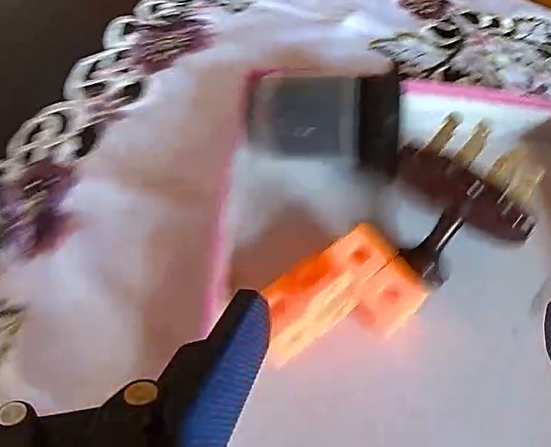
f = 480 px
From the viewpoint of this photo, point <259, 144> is nine inches away.
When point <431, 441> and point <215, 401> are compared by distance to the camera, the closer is point <215, 401>.
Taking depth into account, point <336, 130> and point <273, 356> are four inches apart.
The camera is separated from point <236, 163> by eight inches.
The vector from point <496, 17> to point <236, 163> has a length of ten inches.
